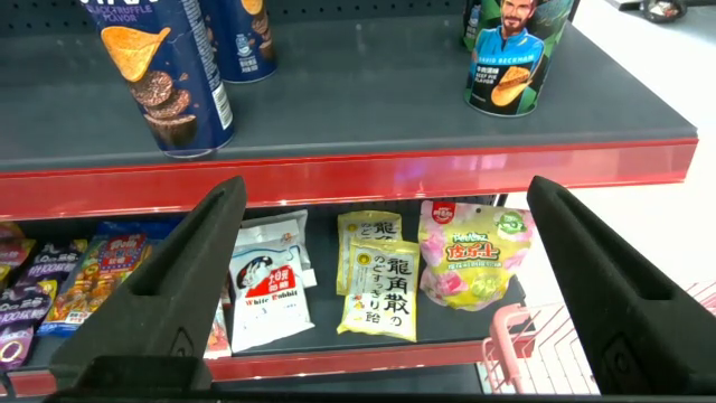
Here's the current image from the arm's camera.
Along the camera's viewing axis, the spot at (50, 160) is 30.0 cm out.
The spot at (667, 365) has a depth from the camera of 6.6 cm.
The distance of the spot at (50, 160) from the spot at (496, 258) is about 56.9 cm.
The spot at (231, 328) and the spot at (667, 365) sit about 65.8 cm from each other.
